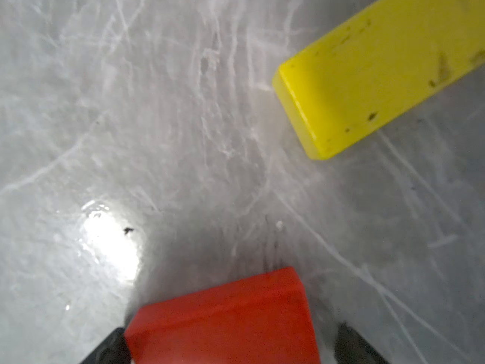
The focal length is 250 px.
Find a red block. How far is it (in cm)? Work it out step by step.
Location: (228, 337)
Opposite edges: (134, 363), (310, 315)
Size in pixels = sqrt((310 - 134)^2 + (363 - 315)^2) = 182 px
Physical size: about 5.8 cm
Distance from the camera = focal length * physical size / size in pixels = 250 * 5.8 / 182 = 8.0 cm
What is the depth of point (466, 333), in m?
0.099
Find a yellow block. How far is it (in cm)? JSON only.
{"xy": [440, 24], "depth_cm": 6.9}
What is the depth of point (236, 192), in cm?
8.8
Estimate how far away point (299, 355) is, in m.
0.082
